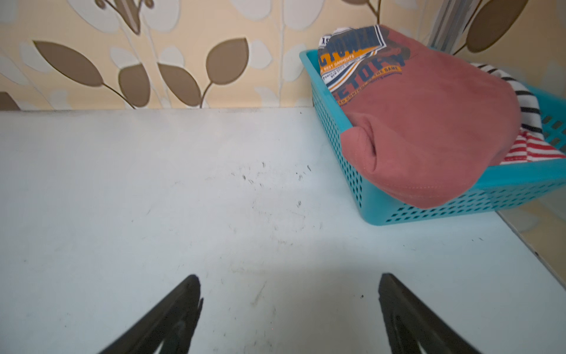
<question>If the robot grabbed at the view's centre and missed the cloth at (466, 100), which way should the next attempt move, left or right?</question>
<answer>right</answer>
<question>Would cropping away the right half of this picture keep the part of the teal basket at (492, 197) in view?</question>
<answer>no</answer>
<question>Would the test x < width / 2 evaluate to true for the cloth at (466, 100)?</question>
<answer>no</answer>
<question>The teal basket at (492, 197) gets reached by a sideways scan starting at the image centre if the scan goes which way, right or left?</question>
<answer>right</answer>
